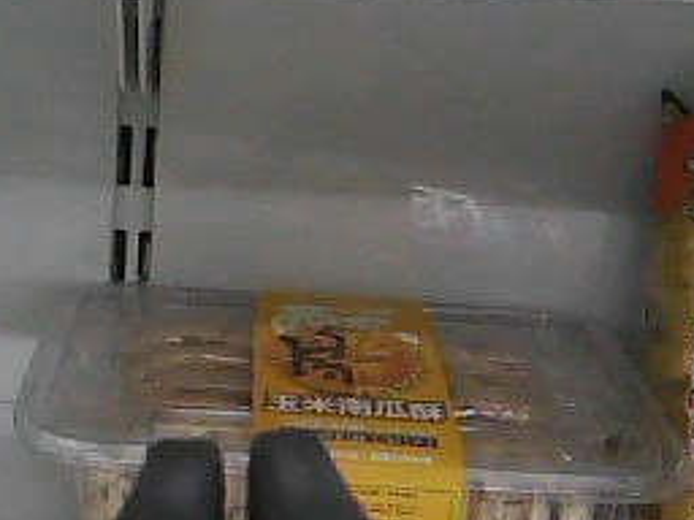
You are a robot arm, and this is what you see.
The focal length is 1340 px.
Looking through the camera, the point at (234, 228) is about 0.597 meters away.
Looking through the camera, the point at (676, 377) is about 0.555 meters away.
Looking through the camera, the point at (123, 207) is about 0.594 meters away.
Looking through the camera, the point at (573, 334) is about 0.595 meters away.
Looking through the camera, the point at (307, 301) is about 0.583 meters away.
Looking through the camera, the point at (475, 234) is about 0.600 meters away.
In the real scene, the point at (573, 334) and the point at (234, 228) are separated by 0.155 meters, point to point.
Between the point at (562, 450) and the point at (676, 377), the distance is 0.090 meters.
